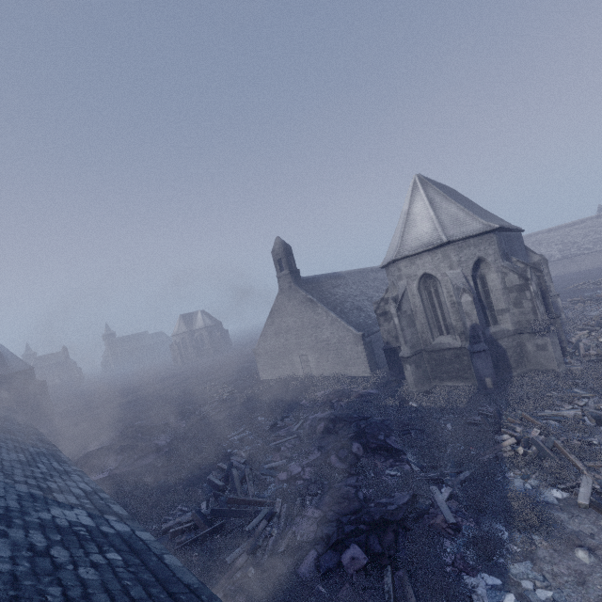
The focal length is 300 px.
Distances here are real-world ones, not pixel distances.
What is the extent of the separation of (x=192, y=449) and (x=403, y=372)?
13312 mm

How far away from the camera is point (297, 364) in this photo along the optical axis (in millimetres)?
28297

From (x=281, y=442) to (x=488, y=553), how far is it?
9.69 meters

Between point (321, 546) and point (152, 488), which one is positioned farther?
point (152, 488)

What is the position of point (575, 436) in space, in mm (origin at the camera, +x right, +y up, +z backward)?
(8725, -4325, -9578)

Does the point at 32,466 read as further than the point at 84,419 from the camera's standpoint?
No

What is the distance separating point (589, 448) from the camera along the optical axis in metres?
8.58

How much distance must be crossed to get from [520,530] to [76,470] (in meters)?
12.7

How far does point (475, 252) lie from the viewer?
15109mm

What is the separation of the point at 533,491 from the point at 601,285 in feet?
124

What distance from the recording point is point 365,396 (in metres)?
17.7

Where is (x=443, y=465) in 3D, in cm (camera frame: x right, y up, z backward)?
(458, -528, -968)

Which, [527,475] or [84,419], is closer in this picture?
[527,475]

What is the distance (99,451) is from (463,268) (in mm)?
24374

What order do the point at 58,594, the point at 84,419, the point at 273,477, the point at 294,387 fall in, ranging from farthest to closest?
the point at 84,419, the point at 294,387, the point at 273,477, the point at 58,594

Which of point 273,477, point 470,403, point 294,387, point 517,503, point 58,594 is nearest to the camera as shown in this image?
point 58,594

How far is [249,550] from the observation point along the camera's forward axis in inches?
312

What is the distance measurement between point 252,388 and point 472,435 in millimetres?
19904

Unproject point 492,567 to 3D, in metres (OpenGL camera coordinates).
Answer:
(3.90, -5.43, -6.13)

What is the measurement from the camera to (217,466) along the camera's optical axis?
42.4ft

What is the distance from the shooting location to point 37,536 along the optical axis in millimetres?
4027

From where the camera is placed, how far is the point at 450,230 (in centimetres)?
1548

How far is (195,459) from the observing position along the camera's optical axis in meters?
15.4
